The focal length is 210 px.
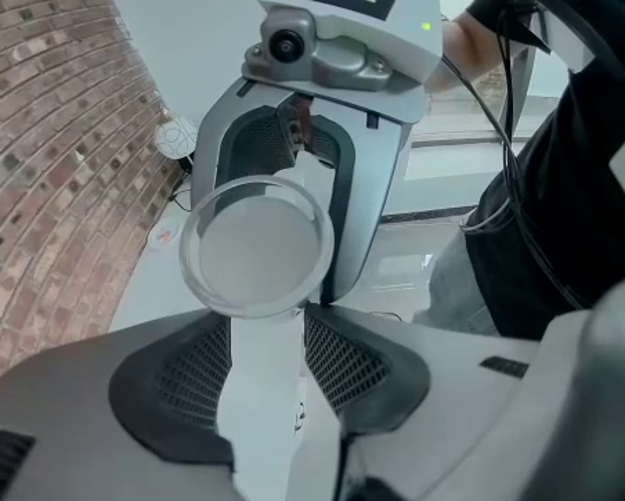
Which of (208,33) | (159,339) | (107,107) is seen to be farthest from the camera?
(208,33)

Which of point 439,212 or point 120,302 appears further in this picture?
point 439,212

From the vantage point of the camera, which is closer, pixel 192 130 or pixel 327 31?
pixel 327 31

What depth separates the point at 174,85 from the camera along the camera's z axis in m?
0.609

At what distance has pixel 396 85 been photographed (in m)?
0.087

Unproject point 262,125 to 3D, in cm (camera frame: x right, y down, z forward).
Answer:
(-2.7, -7.2, 10.3)

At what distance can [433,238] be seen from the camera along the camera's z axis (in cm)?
139.0

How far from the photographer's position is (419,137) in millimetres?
1246

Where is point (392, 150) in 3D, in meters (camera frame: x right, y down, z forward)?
(0.040, -0.046, 0.092)

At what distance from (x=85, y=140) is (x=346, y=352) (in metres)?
0.819

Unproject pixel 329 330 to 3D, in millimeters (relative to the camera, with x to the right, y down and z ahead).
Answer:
(9, 39, 105)

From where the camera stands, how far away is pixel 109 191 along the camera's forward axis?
0.470 meters

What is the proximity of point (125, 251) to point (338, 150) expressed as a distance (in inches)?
31.61

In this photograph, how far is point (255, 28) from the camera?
482mm

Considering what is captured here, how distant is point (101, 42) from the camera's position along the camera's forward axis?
255 mm

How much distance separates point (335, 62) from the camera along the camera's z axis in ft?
0.250

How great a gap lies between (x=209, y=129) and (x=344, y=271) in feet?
0.342

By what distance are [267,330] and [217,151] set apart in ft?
1.515

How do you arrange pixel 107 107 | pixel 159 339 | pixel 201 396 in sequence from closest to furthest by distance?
pixel 159 339 < pixel 201 396 < pixel 107 107

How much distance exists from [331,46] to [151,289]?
0.752 metres

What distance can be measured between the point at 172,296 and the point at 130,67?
92.7cm

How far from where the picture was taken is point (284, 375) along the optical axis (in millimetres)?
433

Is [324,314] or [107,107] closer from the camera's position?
[324,314]
